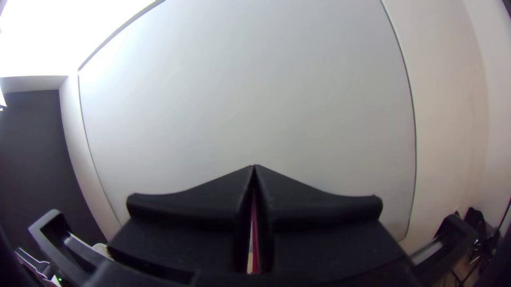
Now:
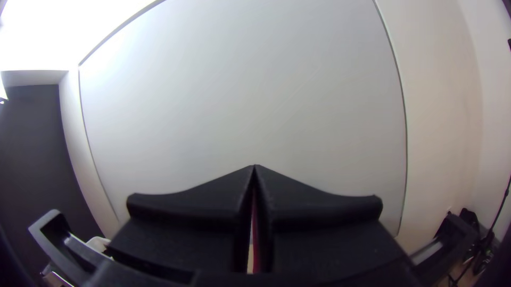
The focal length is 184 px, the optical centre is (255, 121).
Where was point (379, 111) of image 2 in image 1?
[387, 111]
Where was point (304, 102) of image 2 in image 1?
[311, 103]
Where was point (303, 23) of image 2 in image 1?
[309, 21]
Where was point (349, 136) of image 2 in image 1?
[357, 138]
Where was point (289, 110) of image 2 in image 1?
[296, 112]
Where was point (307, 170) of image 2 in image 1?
[315, 174]
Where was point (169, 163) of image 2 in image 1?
[171, 169]
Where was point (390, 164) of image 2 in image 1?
[398, 166]
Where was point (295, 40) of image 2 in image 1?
[300, 39]
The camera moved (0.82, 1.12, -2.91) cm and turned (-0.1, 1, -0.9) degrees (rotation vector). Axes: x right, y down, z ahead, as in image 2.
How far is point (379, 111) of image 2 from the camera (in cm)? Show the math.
Same point in image 1: (387, 111)
Lens distortion: too large to triangulate
Estimated depth ≈ 63.1 cm
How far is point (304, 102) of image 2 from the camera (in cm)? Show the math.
Same point in image 1: (311, 103)
Lens distortion: small
Corrected for the turn = (311, 103) rotated by (0.1, -1, 0.9) degrees = (308, 104)
Shift in x = 308 - 304 = 4 px, too small to triangulate
Estimated depth ≈ 67.1 cm
